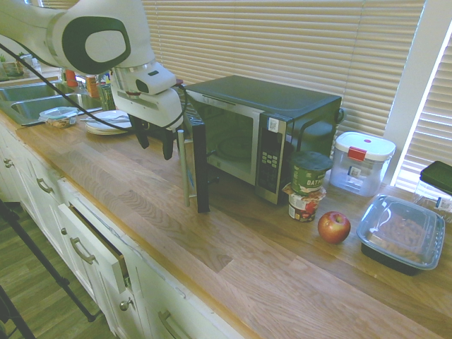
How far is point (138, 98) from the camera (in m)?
0.58
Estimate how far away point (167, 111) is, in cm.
53.6
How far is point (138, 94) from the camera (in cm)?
56.0
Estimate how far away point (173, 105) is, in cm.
54.3
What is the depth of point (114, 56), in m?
0.46
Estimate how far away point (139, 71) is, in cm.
52.4
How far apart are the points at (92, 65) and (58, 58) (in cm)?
5.8
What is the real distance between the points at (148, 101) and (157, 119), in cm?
4.0
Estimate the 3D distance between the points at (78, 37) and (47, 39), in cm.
6.7
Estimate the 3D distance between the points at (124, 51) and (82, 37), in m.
0.07
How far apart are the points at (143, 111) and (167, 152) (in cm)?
10.3
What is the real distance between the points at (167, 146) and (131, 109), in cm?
11.3
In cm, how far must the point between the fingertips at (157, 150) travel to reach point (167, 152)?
5.6
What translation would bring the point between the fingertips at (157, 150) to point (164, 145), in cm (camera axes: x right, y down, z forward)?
3.0, -0.7, -5.5
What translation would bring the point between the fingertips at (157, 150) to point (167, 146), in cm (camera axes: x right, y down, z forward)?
3.6, -0.6, -5.4
